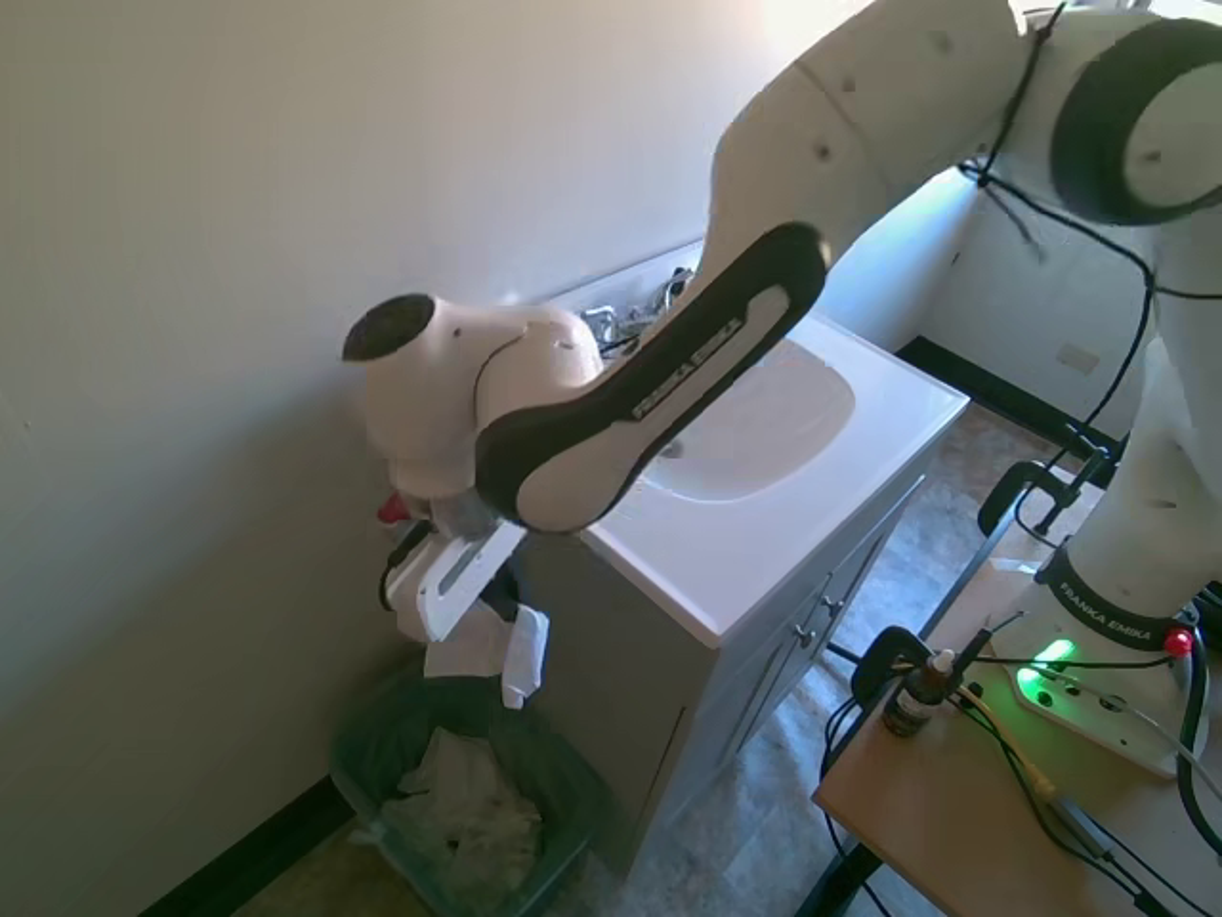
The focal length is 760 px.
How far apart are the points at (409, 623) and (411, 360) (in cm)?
23.1
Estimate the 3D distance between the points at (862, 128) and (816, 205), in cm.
4.6
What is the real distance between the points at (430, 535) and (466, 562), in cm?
4.4
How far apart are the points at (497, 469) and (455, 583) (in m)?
0.194
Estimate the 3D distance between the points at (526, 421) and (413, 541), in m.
0.182
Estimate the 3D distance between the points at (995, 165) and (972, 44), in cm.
10.2
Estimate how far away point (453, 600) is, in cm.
63.2
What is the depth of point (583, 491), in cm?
47.6
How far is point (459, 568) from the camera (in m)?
0.631
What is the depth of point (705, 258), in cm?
45.3
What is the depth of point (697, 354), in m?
0.450
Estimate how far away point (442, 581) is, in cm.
61.7
